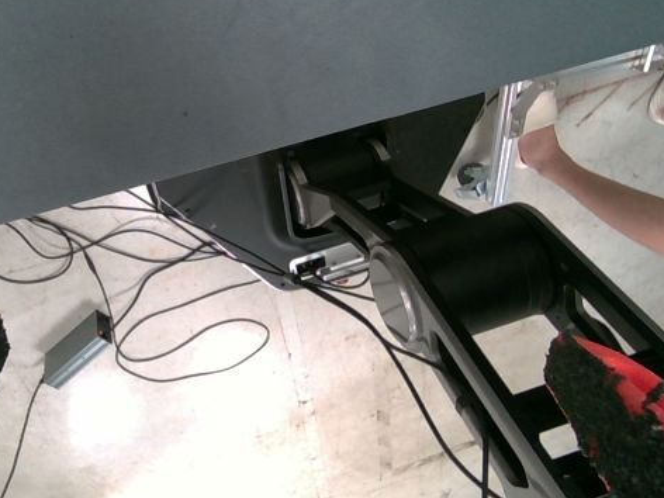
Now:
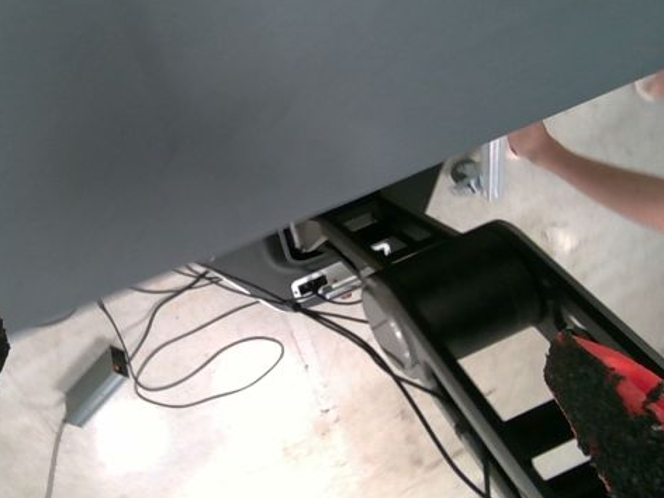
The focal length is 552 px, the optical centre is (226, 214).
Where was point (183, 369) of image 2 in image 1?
[166, 343]
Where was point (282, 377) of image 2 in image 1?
[263, 363]
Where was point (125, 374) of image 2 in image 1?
[108, 340]
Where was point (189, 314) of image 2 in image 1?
[179, 287]
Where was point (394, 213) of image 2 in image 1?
[405, 193]
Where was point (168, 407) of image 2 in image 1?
[146, 380]
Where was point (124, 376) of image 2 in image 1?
[107, 341]
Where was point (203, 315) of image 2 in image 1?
[193, 290]
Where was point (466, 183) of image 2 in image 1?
[472, 186]
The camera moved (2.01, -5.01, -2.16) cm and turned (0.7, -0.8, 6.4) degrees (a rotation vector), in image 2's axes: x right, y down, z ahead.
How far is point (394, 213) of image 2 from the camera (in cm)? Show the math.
Same point in image 1: (405, 193)
Lens distortion: small
Corrected for the turn = (405, 193) rotated by (-0.7, 0.8, -6.4) degrees = (410, 179)
Parallax in y = 179 − 213 = -34 px
Pixels from centre = 179 − 214 = -35 px
Depth = (focal length × move down − pixels from centre × move ahead) / parallax = (552 × (-5.01) − (-35) × (-2.16)) / (-34) = (-2765.52 − 75.6) / (-34) = -2841.12 / (-34) = 83.6 cm
